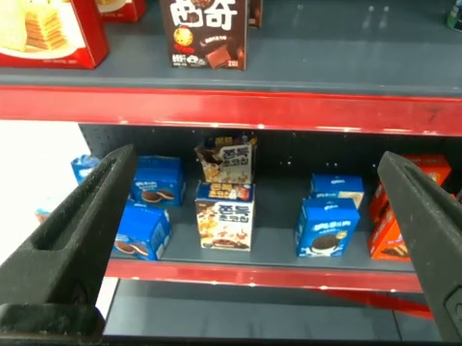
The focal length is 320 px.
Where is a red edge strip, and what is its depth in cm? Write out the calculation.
Location: (192, 109)
Edge pixels: (232, 127), (233, 91)
Span in pixels = sqrt((233 - 232)^2 + (127 - 91)^2) = 36 px
True span ≈ 3.7 cm
Distance from the camera = focal length * true span / span in pixels = 320 * 3.7 / 36 = 32.9 cm
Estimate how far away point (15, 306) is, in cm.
6.4
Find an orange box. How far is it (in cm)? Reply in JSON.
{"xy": [432, 163], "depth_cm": 54.9}
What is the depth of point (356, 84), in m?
0.335
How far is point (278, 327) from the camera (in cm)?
84.9
